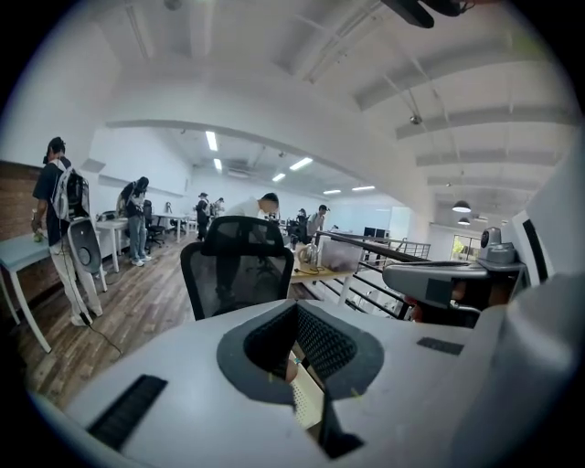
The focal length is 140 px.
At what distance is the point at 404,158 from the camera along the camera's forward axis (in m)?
3.088

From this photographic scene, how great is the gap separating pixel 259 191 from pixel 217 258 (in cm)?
527.3

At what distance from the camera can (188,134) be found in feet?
9.324

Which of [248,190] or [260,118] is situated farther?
[248,190]

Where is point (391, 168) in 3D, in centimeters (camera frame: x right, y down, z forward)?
(245.5, -160.2, 288.3)

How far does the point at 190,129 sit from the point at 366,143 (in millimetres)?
3018

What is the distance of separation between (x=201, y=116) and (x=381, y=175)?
11.391ft

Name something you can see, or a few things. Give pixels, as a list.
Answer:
- basket (305,398)

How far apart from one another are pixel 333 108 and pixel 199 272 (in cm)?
287.5

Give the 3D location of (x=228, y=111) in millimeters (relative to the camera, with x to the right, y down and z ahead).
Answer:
(-797, -1487, 1278)

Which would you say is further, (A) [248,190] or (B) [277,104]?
(A) [248,190]

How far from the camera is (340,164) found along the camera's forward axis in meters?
2.159

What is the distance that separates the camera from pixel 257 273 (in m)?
0.654

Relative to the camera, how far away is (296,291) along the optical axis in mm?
2158

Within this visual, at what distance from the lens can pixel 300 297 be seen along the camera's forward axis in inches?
78.71

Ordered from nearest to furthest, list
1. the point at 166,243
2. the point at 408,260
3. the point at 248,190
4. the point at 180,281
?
the point at 408,260, the point at 180,281, the point at 166,243, the point at 248,190

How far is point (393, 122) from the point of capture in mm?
2229

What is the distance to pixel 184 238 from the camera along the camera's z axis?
3.764 m
